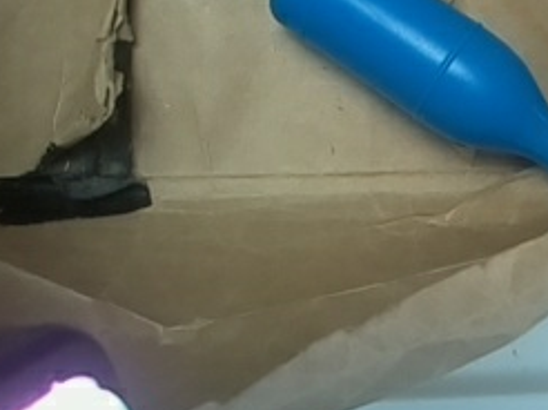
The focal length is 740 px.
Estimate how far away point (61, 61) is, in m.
0.24
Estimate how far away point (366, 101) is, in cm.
24.0
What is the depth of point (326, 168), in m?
0.24
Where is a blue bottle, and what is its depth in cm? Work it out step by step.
Pixel: (415, 47)
Opposite edges: (421, 119), (482, 29)
Apparent span = √((482 − 421)² + (119 − 29)²) = 109 px
Physical span ≈ 3.1 cm
Distance from the camera = focal length × physical span / apparent span = 740 × 3.1 / 109 = 21.0 cm
